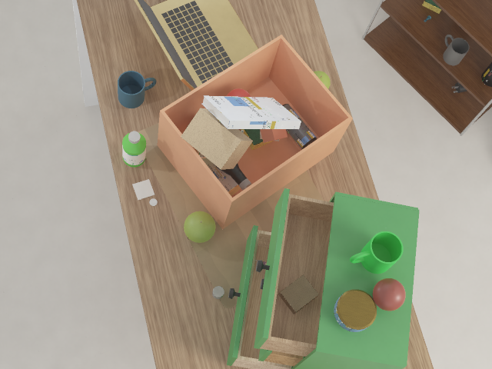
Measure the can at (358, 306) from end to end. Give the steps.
True span ≈ 8.9 cm
Edges: (340, 325), (370, 296)
Span in pixels = √((370 - 340)² + (325 - 296)²) = 42 px
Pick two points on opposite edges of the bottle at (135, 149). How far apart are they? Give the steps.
True span ≈ 6.0 cm
Edges: (122, 149), (145, 149)
Span in pixels = 145 - 122 = 23 px
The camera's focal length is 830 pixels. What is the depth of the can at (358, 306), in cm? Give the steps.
Distance = focal length × true span / span in pixels = 830 × 8.9 / 42 = 175.9 cm
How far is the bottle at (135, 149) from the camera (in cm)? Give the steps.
Distance = focal length × true span / span in pixels = 830 × 6.0 / 23 = 216.5 cm
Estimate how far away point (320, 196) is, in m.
2.300
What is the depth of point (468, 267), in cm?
309.6
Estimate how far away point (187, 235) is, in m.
2.168
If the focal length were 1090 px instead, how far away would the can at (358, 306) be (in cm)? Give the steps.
Distance = focal length × true span / span in pixels = 1090 × 8.9 / 42 = 231.0 cm
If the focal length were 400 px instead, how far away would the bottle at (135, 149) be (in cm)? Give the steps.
Distance = focal length × true span / span in pixels = 400 × 6.0 / 23 = 104.3 cm
